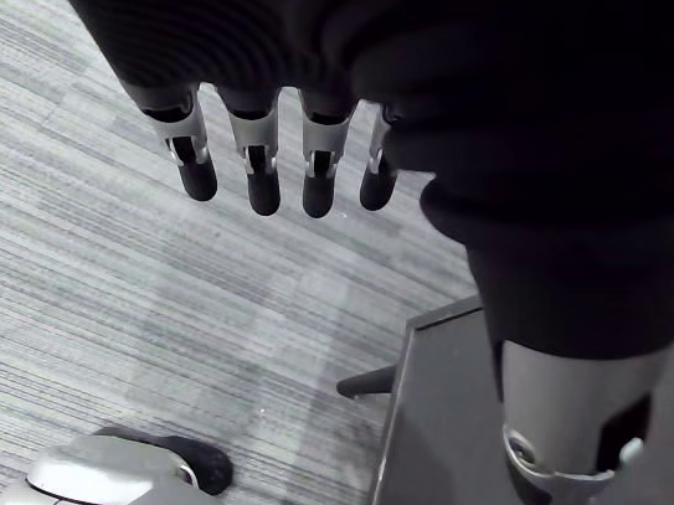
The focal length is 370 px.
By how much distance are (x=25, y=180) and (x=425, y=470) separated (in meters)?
0.667

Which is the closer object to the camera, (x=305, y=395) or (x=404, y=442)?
(x=404, y=442)

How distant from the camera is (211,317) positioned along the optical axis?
0.604 metres

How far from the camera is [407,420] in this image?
0.348 m

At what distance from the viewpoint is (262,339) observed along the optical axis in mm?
621

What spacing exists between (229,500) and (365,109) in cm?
78.7

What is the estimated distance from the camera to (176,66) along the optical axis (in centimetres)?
6.9

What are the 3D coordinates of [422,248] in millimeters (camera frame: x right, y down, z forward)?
(183, -7, 800)

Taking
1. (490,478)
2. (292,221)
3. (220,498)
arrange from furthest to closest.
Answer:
(292,221) > (220,498) > (490,478)

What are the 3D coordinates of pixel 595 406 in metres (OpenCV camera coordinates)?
(0.038, 0.023, 0.054)

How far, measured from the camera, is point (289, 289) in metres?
0.665

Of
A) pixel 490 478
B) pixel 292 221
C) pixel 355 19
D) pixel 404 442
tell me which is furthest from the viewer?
pixel 292 221

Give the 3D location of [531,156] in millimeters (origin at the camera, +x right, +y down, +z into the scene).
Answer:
(22, -11, 42)

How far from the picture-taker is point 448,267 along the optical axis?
80.9cm

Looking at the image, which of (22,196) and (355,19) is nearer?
(355,19)

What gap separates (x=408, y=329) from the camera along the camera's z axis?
1.372 feet

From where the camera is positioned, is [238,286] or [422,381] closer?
[422,381]

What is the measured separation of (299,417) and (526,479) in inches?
23.28

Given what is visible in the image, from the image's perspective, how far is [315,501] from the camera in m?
0.577

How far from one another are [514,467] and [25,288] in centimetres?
65.7

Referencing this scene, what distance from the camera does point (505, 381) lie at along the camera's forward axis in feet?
0.204

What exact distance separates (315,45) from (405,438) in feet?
1.155

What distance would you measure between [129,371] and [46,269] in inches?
7.47
